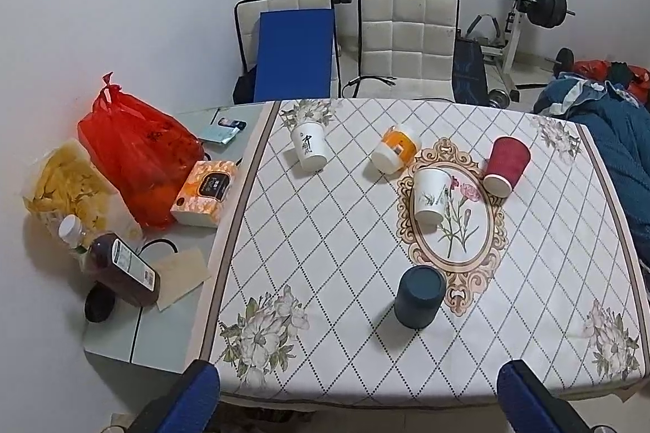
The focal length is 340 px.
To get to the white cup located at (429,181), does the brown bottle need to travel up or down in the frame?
up

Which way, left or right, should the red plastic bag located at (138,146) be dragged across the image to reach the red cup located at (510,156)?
right

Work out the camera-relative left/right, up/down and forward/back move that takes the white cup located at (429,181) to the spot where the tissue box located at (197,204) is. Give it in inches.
left: 17.3, down: 1.3, forward: 0.4

